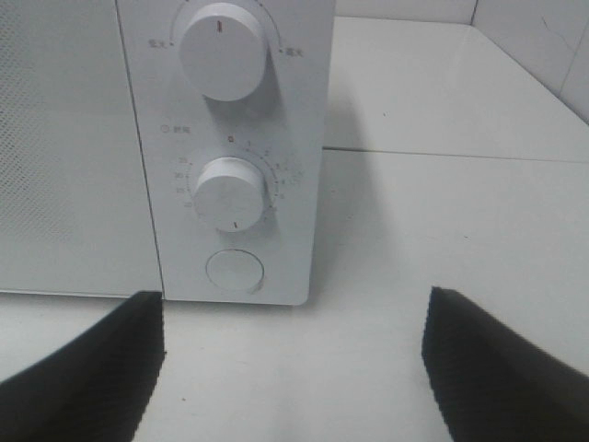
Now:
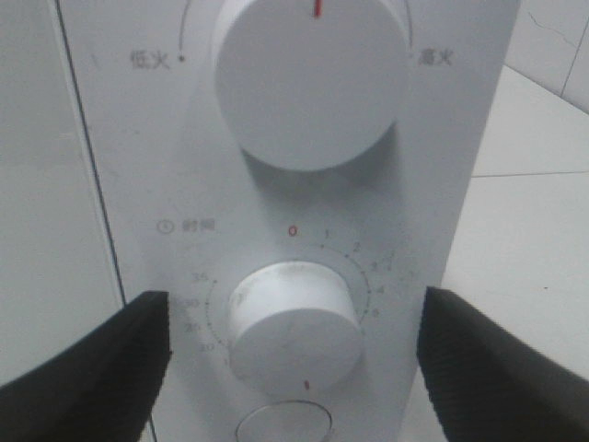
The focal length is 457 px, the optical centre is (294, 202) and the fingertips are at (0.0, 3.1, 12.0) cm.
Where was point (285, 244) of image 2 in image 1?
[227, 146]
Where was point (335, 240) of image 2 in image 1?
[254, 147]
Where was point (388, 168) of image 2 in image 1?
[278, 109]
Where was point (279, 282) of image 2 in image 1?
[221, 164]
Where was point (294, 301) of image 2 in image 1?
[225, 172]
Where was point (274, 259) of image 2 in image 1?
[222, 154]
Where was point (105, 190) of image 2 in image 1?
[136, 105]
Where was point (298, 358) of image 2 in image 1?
[229, 207]
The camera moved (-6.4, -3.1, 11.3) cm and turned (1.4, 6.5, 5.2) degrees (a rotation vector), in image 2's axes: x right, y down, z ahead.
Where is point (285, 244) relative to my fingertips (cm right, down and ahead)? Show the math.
In image 1: (227, 146)
Lens distortion: small
Without the rotation = (227, 146) rotated by (-1.4, -6.5, -5.2) degrees = (169, 165)
Disparity in x = 169 - 285 = -116 px
Pixels from centre = 169 - 294 = -125 px
Depth = (focal length × move right - pixels from centre × move ahead) / disparity = (457 × (-6.4) - (-125) × 11.3) / (-116) = (-2924.8 - (-1412.5)) / (-116) = -1512.3 / (-116) = 13.0 cm
Right of the camera = (x - centre x) × depth / focal length = (285 - 294) × 13.0 / 457 = -0.3 cm
Down from the camera = (y - centre y) × depth / focal length = (244 - 202) × 13.0 / 457 = 1.2 cm
Offset = (right, down, depth) - fingertips = (-0.3, 1.2, 13.0) - (0.0, 3.1, 12.0) = (-0.3, -1.9, 1.0) cm
Between the fingers? no
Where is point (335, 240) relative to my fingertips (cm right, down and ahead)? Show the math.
In image 1: (254, 147)
Lens distortion: small
Without the rotation = (254, 147) rotated by (-1.4, -6.5, -5.2) degrees = (197, 164)
Disparity in x = 197 - 335 = -138 px
Pixels from centre = 197 - 294 = -97 px
Depth = (focal length × move right - pixels from centre × move ahead) / disparity = (457 × (-6.4) - (-97) × 11.3) / (-138) = (-2924.8 - (-1096.1)) / (-138) = -1828.7 / (-138) = 13.3 cm
Right of the camera = (x - centre x) × depth / focal length = (335 - 294) × 13.3 / 457 = 1.2 cm
Down from the camera = (y - centre y) × depth / focal length = (240 - 202) × 13.3 / 457 = 1.1 cm
Offset = (right, down, depth) - fingertips = (1.2, 1.1, 13.3) - (0.0, 3.1, 12.0) = (1.2, -2.0, 1.3) cm
Between the fingers? no
